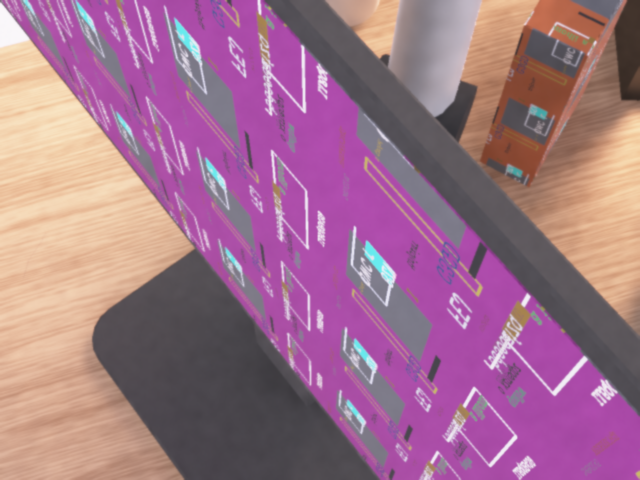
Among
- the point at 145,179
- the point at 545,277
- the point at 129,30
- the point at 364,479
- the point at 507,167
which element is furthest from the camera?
the point at 507,167

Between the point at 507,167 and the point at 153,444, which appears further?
the point at 507,167

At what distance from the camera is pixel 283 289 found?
1.440 ft

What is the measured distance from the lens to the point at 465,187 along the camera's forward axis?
21.6 centimetres

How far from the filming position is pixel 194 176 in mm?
454

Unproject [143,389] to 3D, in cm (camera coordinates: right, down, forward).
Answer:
(-11.6, 9.8, 67.1)

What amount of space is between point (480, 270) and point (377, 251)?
62 mm

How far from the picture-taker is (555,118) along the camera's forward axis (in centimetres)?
64.7

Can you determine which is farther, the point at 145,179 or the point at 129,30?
the point at 145,179

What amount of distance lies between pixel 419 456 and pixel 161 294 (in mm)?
325

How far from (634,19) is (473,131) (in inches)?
5.51

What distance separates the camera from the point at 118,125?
54.9cm

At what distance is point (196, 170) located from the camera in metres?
0.44

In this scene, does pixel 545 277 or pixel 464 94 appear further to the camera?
pixel 464 94

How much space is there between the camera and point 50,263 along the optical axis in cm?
71.5

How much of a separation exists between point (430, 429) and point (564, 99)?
0.32 m

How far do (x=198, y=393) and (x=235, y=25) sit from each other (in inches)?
16.98

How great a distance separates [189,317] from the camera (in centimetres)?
69.0

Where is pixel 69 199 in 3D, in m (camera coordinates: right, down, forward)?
(-0.181, -0.029, 0.734)

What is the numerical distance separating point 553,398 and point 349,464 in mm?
426

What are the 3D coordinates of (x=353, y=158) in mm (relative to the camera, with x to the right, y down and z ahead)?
(8, -21, 258)

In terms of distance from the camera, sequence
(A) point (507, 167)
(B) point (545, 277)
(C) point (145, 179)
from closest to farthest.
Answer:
1. (B) point (545, 277)
2. (C) point (145, 179)
3. (A) point (507, 167)

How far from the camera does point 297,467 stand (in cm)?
65.2
